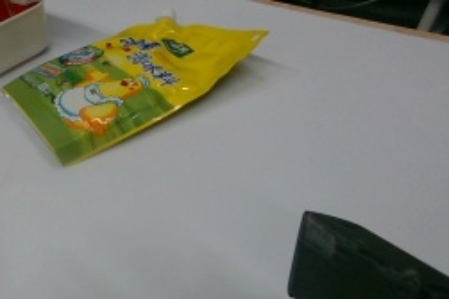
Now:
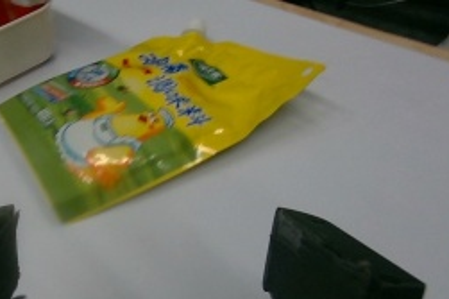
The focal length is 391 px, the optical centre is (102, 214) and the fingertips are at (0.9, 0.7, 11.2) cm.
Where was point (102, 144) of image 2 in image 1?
[92, 103]
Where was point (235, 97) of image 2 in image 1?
[199, 64]
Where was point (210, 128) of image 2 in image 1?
[178, 86]
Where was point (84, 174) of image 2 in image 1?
[78, 126]
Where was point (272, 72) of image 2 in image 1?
[229, 42]
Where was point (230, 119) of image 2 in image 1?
[196, 79]
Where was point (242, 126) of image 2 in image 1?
[205, 83]
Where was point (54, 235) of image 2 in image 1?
[53, 181]
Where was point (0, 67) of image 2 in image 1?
[4, 56]
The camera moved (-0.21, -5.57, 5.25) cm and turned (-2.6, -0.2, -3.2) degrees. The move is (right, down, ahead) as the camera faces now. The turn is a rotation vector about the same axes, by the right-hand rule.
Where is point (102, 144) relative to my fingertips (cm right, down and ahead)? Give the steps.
Same point in image 1: (92, 103)
Lens distortion: small
Corrected for the turn = (92, 103) rotated by (2.6, 0.2, 3.2) degrees = (100, 83)
Parallax in y = 83 - 144 = -61 px
Pixels from centre = 83 - 214 = -131 px
Depth = (focal length * move down - pixels from centre * move ahead) / parallax = (391 * (-5.57) - (-131) * 5.25) / (-61) = (-2177.87 - (-687.75)) / (-61) = -1490.12 / (-61) = 24.4 cm
Right of the camera = (x - centre x) * depth / focal length = (102 - 102) * 24.4 / 391 = 0.0 cm
Down from the camera = (y - centre y) * depth / focal length = (144 - 214) * 24.4 / 391 = -4.4 cm
Offset = (right, down, depth) - fingertips = (0.0, -4.4, 24.4) - (0.9, 0.7, 11.2) = (-0.9, -5.1, 13.2) cm
Between the fingers? no
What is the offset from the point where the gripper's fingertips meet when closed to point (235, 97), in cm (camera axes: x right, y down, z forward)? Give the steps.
Same point in image 1: (199, 64)
Lens distortion: small
Corrected for the turn = (199, 64) rotated by (2.6, 0.2, 3.2) degrees = (211, 49)
Parallax in y = 49 - 97 = -48 px
Pixels from centre = 49 - 214 = -165 px
Depth = (focal length * move down - pixels from centre * move ahead) / parallax = (391 * (-5.57) - (-165) * 5.25) / (-48) = (-2177.87 - (-866.25)) / (-48) = -1311.62 / (-48) = 27.3 cm
Right of the camera = (x - centre x) * depth / focal length = (235 - 102) * 27.3 / 391 = 9.3 cm
Down from the camera = (y - centre y) * depth / focal length = (97 - 214) * 27.3 / 391 = -8.2 cm
Offset = (right, down, depth) - fingertips = (9.3, -8.2, 27.3) - (0.9, 0.7, 11.2) = (8.4, -8.9, 16.1) cm
Between the fingers? no
